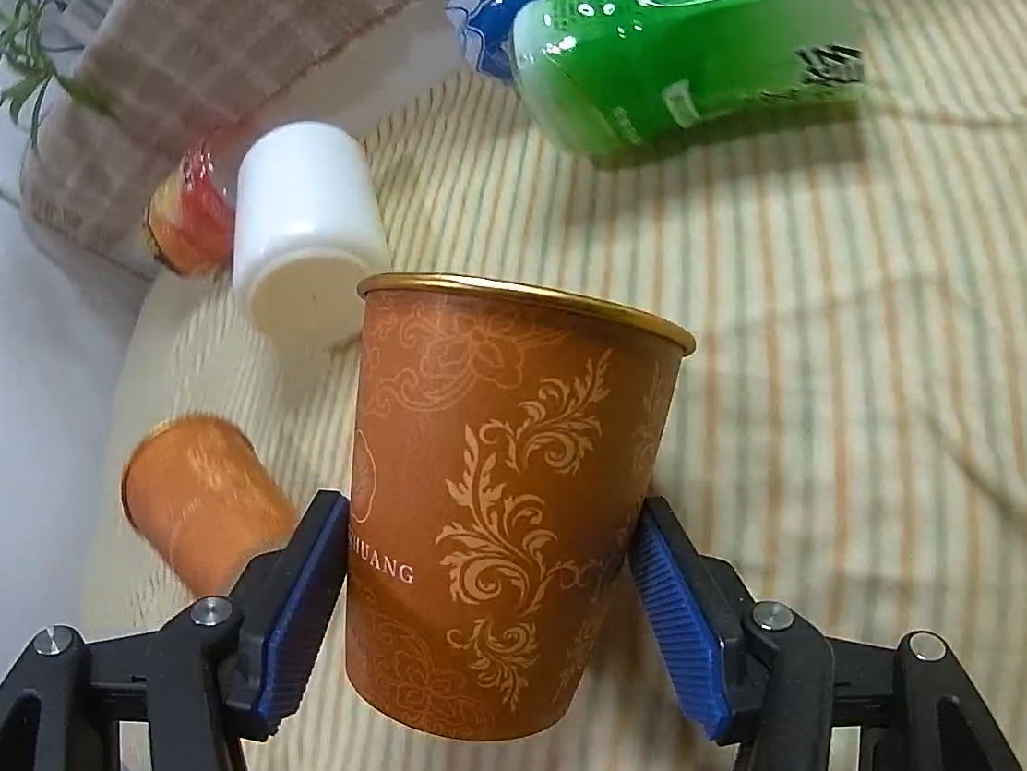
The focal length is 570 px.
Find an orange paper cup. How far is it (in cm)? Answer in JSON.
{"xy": [513, 409], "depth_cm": 8.7}
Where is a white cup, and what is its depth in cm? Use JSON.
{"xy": [307, 229], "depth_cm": 21.8}
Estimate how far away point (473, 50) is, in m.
0.232
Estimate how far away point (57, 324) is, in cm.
48.2
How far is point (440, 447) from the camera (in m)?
0.089
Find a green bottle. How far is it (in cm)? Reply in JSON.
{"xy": [748, 25], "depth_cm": 13.8}
